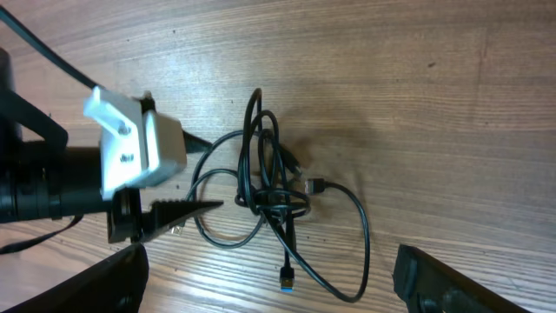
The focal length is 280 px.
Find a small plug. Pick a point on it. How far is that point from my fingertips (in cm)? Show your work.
Where the fingertips would meet: at (274, 259), depth ≈ 9.5 cm
Small plug: at (287, 270), depth ≈ 28.7 cm
Forward = object depth − fingertip depth = 28.7 − 9.5 = 19.2 cm
Right of the fingertips ≈ 1.2 cm
Down from the fingertips ≈ 8.2 cm
Straight-line distance = √(forward² + right² + down²) = √(19.2² + 1.2² + 8.2²) = 20.9 cm
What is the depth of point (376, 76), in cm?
31.2
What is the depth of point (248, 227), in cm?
38.5
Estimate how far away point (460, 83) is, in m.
0.286
